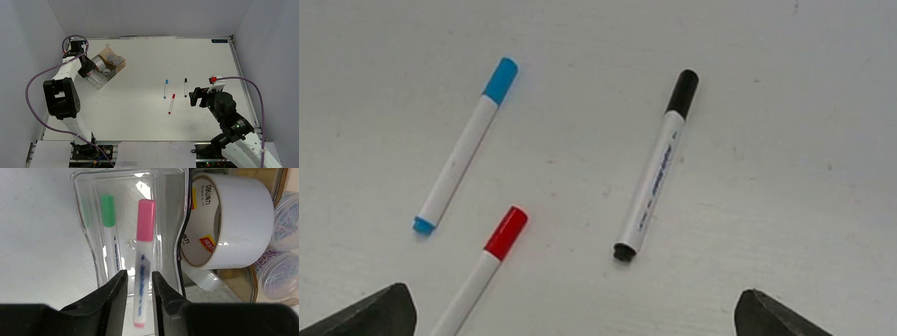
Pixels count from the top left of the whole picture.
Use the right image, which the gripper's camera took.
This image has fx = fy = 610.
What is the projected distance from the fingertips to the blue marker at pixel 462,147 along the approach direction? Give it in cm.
18.9 cm
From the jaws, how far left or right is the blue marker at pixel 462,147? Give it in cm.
left 7.6 cm
